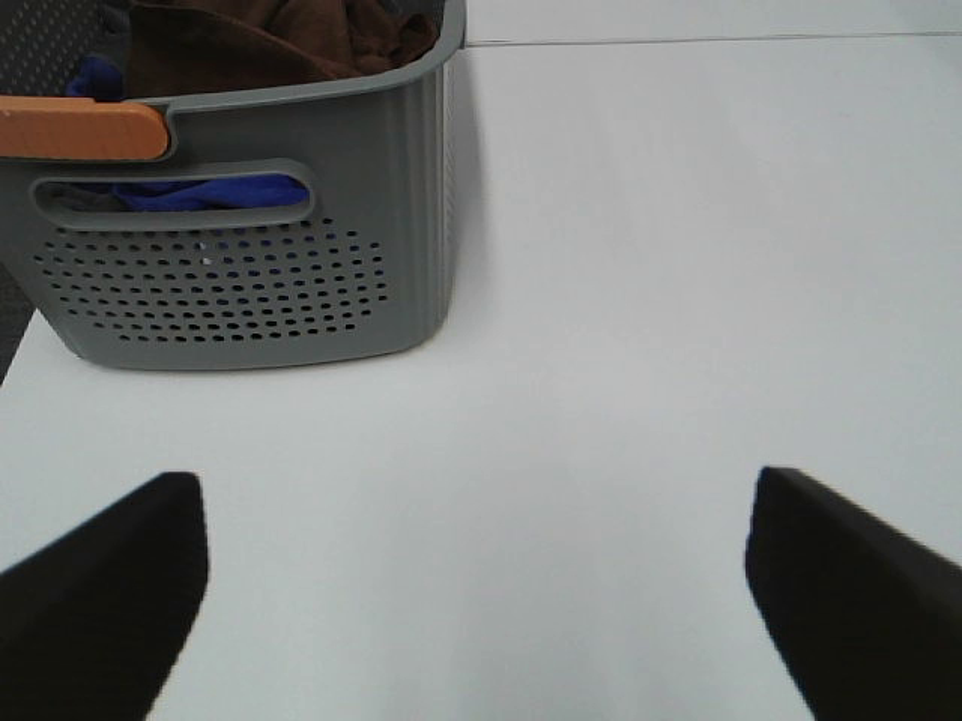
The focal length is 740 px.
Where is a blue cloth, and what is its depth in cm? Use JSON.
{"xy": [196, 193], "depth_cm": 33.0}
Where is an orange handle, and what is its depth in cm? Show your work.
Pixel: (75, 131)
Edges: (83, 159), (85, 98)
Apparent span = √((85 − 83)² + (159 − 98)²) = 61 px
True span ≈ 2.4 cm
Depth = focal length × true span ÷ apparent span = 740 × 2.4 ÷ 61 = 29.1 cm
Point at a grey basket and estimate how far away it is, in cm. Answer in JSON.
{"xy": [242, 299], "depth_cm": 38.7}
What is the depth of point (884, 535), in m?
0.095
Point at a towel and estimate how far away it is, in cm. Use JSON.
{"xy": [257, 38], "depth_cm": 44.7}
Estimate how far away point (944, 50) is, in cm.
66.4
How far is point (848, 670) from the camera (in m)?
0.095
